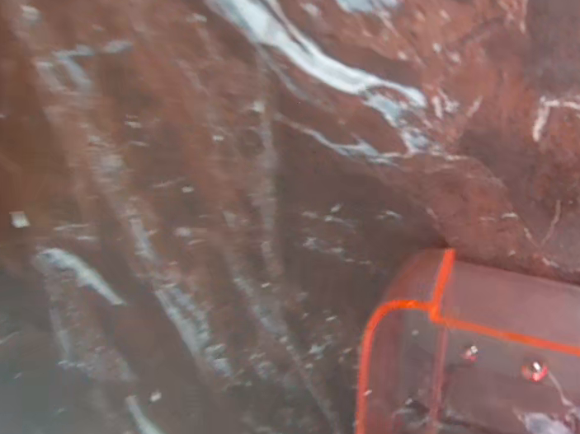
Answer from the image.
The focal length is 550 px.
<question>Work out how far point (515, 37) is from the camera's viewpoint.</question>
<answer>approx. 111 mm</answer>
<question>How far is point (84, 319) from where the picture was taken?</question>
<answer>approx. 206 mm</answer>
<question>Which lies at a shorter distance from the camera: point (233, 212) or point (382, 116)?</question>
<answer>point (382, 116)</answer>
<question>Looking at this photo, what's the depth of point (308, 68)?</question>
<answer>approx. 135 mm</answer>
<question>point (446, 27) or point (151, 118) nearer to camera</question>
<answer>point (446, 27)</answer>
